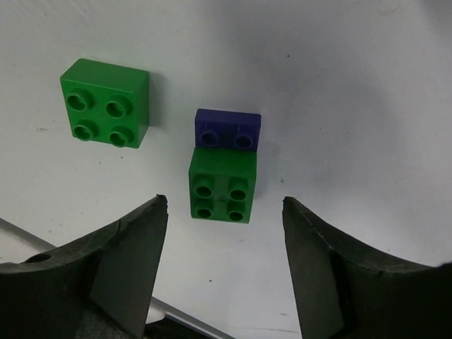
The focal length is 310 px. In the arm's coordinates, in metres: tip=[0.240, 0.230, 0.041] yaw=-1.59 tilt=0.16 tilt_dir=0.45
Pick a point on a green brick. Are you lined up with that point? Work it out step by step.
Green brick: at (222, 173)
Where the gripper would land: (223, 201)
Gap right in the image ~ 0.000 m
Gap up in the image ~ 0.017 m
Image right, in the arm's axes = (cos(yaw), sin(yaw)) = (cos(-1.59), sin(-1.59)) = (-0.019, -1.000)
Image up, in the arm's axes = (-sin(yaw), cos(yaw)) = (1.000, -0.019)
Move = gap right * image right + gap up * image up = 0.000 * (-0.019, -1.000) + 0.017 * (1.000, -0.019) = (0.017, 0.000) m
Target = tip + move = (0.240, 0.230) + (0.017, 0.000) = (0.257, 0.230) m
Distance to move = sqrt(0.017**2 + 0.000**2) = 0.017 m
Lined up (within 0.02 m)? 0.017 < 0.02, so yes
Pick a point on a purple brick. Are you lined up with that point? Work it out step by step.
Purple brick: at (220, 129)
Where the gripper would land: (223, 201)
Gap right in the image ~ -0.003 m
Gap up in the image ~ 0.028 m
Image right, in the arm's axes = (cos(yaw), sin(yaw)) = (cos(-1.59), sin(-1.59)) = (-0.019, -1.000)
Image up, in the arm's axes = (-sin(yaw), cos(yaw)) = (1.000, -0.019)
Move = gap right * image right + gap up * image up = -0.003 * (-0.019, -1.000) + 0.028 * (1.000, -0.019) = (0.028, 0.002) m
Target = tip + move = (0.240, 0.230) + (0.028, 0.002) = (0.268, 0.232) m
Distance to move = sqrt(0.028**2 + 0.002**2) = 0.028 m
Lined up (within 0.02 m)? 0.028 >= 0.02, so no
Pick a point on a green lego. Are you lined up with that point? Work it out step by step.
Green lego: at (107, 96)
Where the gripper would land: (223, 201)
Gap right in the image ~ -0.048 m
Gap up in the image ~ 0.050 m
Image right, in the arm's axes = (cos(yaw), sin(yaw)) = (cos(-1.59), sin(-1.59)) = (-0.019, -1.000)
Image up, in the arm's axes = (-sin(yaw), cos(yaw)) = (1.000, -0.019)
Move = gap right * image right + gap up * image up = -0.048 * (-0.019, -1.000) + 0.050 * (1.000, -0.019) = (0.051, 0.047) m
Target = tip + move = (0.240, 0.230) + (0.051, 0.047) = (0.291, 0.277) m
Distance to move = sqrt(0.051**2 + 0.047**2) = 0.069 m
Lined up (within 0.02 m)? 0.069 >= 0.02, so no
